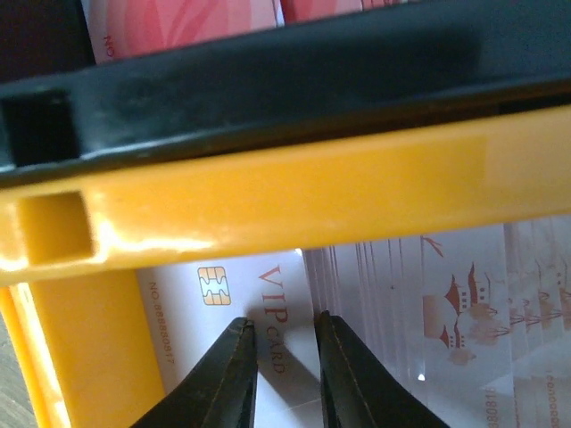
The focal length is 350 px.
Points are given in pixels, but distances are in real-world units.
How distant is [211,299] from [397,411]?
0.194 ft

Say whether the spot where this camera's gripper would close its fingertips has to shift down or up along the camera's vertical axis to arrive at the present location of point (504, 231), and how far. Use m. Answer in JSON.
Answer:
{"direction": "up", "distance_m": 0.029}

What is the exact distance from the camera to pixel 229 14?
0.086 metres

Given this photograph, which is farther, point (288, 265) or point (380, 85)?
point (288, 265)

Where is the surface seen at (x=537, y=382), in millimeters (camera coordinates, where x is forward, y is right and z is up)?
(96, 69, -46)

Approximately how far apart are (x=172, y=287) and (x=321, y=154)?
0.080 m

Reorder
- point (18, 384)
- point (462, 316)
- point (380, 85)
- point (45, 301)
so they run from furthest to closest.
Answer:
point (18, 384)
point (462, 316)
point (45, 301)
point (380, 85)

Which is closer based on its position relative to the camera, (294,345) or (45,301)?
(45,301)

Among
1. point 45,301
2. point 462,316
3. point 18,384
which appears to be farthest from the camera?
point 18,384

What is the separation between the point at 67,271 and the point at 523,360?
11.1cm

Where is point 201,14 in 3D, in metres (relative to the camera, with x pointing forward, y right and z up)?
(0.087, -0.022, 0.050)

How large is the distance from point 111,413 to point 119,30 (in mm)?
98

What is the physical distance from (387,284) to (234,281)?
0.042m

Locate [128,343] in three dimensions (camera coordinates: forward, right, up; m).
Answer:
(0.094, -0.043, -0.035)

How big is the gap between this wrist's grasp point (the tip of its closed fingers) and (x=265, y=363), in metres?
0.011

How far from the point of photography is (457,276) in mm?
92

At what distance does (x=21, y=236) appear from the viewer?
3.4cm

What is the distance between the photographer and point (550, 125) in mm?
30

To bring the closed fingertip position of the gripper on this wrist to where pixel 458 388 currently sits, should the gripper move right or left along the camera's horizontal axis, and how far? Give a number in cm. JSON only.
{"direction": "right", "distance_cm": 4.7}

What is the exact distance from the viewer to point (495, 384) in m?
0.096

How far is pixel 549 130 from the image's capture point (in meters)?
0.030

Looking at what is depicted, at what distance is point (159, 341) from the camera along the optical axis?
102 mm

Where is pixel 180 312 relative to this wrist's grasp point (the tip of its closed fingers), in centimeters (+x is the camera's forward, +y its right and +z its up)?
(0.4, -3.1, 0.5)

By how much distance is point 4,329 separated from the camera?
0.122m

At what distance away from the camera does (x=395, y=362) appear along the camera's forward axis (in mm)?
97

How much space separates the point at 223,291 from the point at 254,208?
0.226 feet
